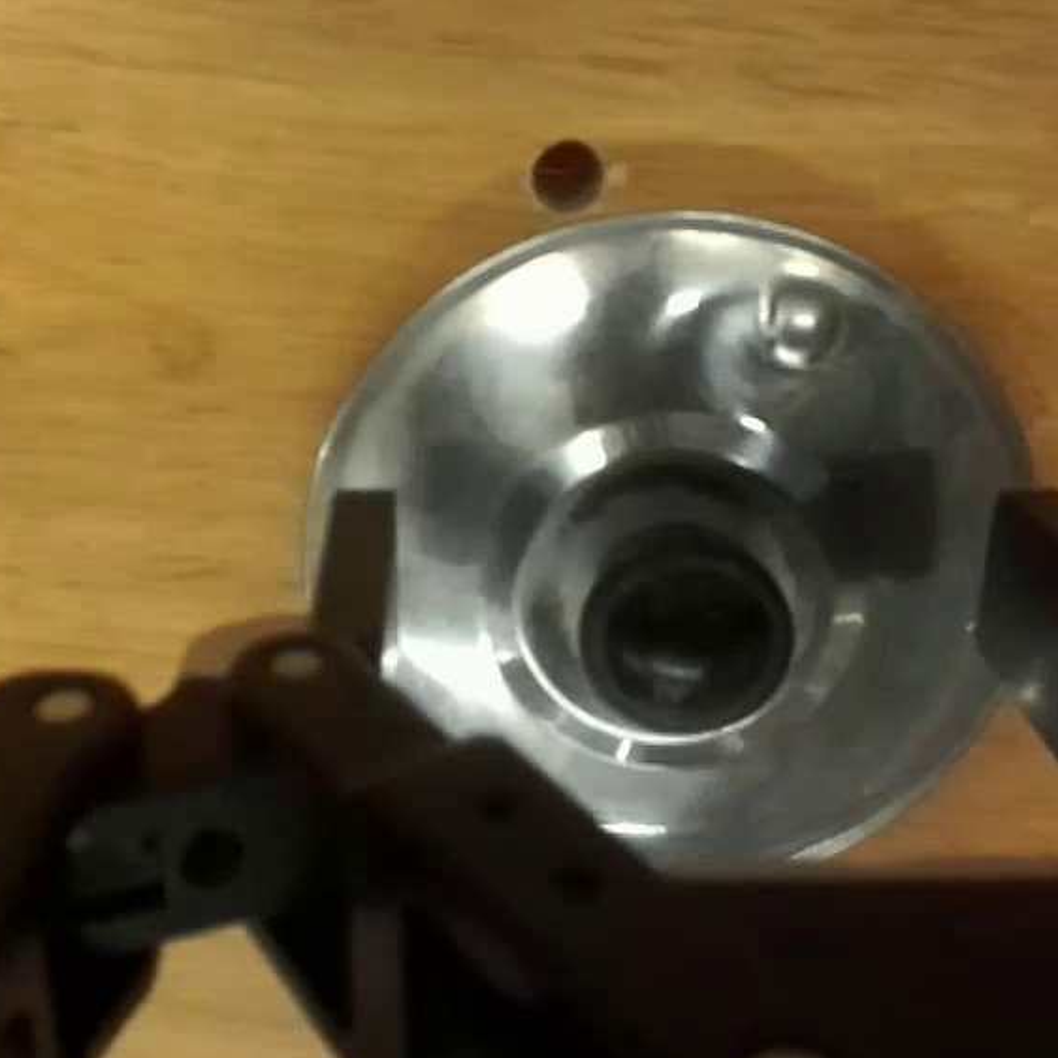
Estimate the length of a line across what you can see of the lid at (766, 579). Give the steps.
True size ~ 9.8 cm
Edge pixels: (417, 317), (974, 735)
Apparent size = sqrt((974 - 417)**2 + (735 - 317)**2) = 696 px
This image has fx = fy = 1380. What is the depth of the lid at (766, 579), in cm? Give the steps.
Depth = focal length * true size / apparent size = 1380 * 9.8 / 696 = 19.4 cm
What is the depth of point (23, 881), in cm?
9.1
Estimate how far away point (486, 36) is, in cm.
17.6
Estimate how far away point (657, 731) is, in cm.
18.4
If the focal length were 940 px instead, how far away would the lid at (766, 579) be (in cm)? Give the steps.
Depth = focal length * true size / apparent size = 940 * 9.8 / 696 = 13.2 cm
